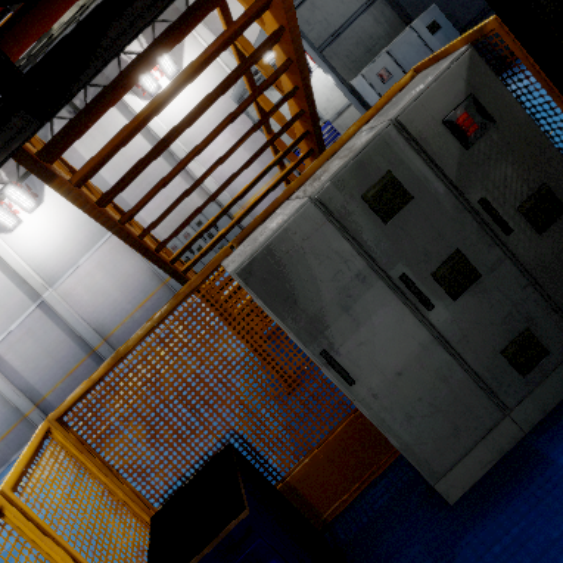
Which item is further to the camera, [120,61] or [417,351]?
[120,61]

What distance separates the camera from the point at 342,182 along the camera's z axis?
3000 millimetres

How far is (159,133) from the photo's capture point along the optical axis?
18326 millimetres

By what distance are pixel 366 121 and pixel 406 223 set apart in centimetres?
108

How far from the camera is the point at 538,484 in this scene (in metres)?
3.23

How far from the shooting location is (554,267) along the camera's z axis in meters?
3.40

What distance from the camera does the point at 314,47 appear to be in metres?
10.0

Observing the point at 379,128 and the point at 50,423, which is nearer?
the point at 379,128

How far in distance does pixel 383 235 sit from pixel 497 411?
1.43 metres

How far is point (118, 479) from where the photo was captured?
3.70 metres

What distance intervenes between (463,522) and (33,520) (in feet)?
8.80

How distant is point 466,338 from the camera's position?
333cm

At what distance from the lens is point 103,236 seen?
18.6 meters

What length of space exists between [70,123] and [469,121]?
8.28 feet

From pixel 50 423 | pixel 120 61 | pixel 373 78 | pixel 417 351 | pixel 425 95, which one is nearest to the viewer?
pixel 425 95

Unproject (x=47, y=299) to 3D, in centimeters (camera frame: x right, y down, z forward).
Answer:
(-962, 74, 1821)

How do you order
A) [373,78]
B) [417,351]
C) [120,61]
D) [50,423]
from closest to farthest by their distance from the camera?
[417,351], [50,423], [373,78], [120,61]

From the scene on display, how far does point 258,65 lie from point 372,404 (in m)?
3.33

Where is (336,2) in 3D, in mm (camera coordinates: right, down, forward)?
(1136, -6025, 10050)

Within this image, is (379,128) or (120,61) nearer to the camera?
(379,128)

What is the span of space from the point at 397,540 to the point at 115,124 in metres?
18.3

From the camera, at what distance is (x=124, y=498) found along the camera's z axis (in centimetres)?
368

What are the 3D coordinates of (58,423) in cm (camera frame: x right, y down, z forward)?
(-175, 110, 353)
